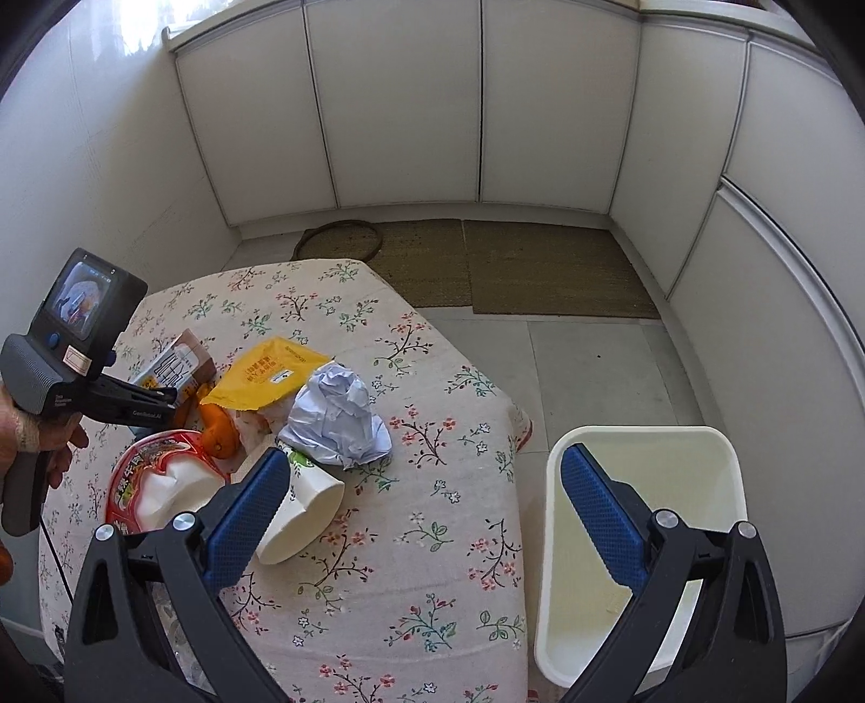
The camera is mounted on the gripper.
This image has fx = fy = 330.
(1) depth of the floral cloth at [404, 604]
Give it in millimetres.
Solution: Around 186 mm
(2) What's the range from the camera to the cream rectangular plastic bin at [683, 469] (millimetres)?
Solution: Around 273 mm
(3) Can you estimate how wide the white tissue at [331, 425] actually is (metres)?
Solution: Around 0.08 m
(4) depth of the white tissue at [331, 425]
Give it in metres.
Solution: Around 0.23 m
